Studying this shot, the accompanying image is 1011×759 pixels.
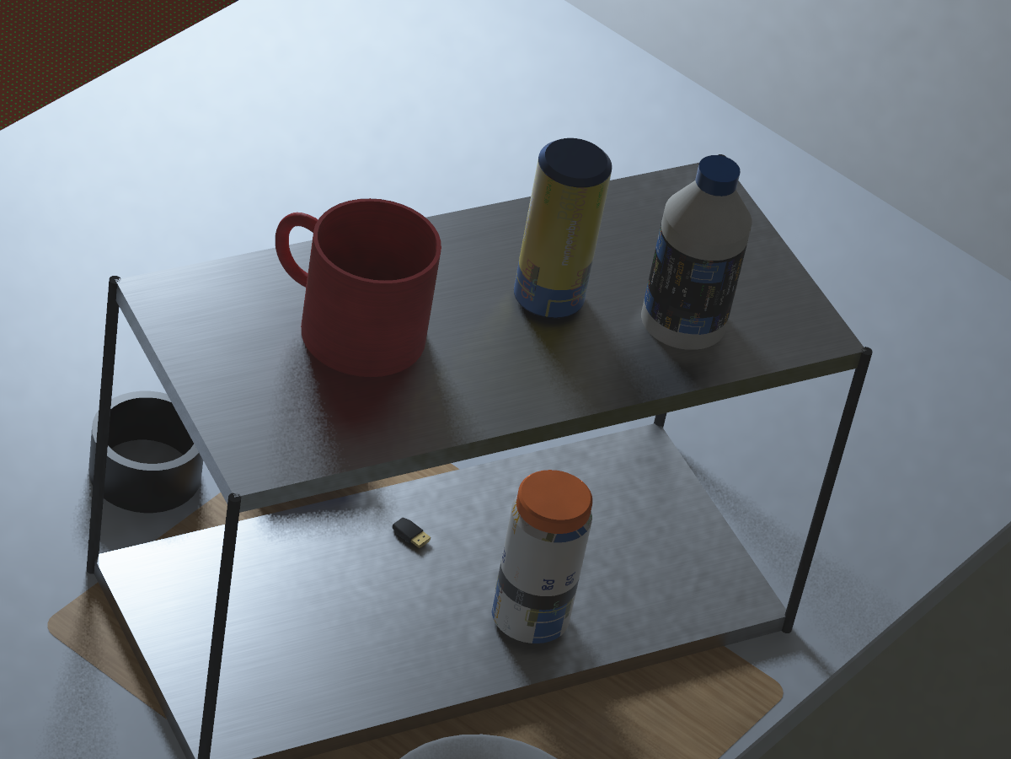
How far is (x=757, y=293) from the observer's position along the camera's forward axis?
250.2cm

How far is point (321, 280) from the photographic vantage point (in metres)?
2.34

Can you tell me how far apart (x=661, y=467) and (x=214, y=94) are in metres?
0.60

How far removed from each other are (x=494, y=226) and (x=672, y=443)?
1.171ft

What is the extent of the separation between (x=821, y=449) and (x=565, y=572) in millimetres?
375

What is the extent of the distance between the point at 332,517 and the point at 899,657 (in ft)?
2.94

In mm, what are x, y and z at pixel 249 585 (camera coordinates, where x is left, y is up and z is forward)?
(200, -161, 2608)

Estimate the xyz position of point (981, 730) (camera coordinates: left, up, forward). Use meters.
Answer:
(-0.476, -0.351, 3.341)

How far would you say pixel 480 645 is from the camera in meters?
2.60

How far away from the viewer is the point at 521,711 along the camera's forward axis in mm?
2573

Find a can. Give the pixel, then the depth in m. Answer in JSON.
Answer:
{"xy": [562, 228], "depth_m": 2.384}

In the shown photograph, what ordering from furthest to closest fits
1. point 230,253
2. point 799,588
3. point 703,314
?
point 230,253 → point 799,588 → point 703,314

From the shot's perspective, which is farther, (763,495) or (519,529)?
(763,495)

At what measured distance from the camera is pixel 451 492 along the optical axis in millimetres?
2714

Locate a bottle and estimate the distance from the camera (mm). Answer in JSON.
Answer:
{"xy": [698, 259], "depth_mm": 2385}

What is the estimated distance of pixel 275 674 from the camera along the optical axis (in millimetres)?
2544

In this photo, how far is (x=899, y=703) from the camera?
11.166 ft

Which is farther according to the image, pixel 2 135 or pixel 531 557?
pixel 2 135

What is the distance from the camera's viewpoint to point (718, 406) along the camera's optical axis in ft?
9.38
